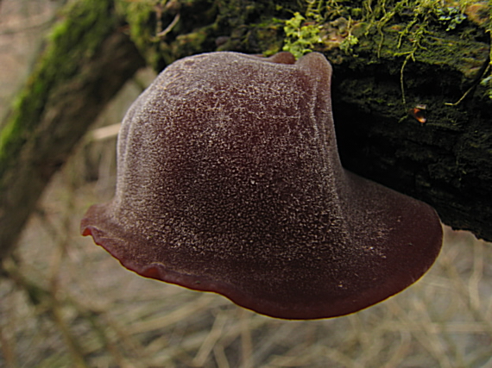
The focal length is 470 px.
the ear-shaped mushroom real width: 5.2 cm
camera range to the ear-shaped mushroom: 7.1 cm
